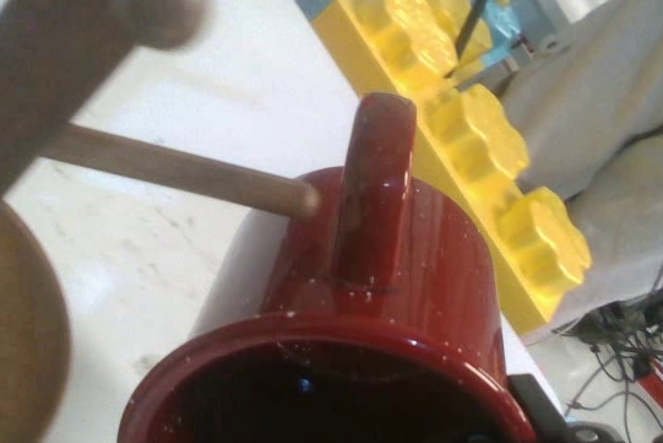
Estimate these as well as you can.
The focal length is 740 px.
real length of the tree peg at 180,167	0.060 m
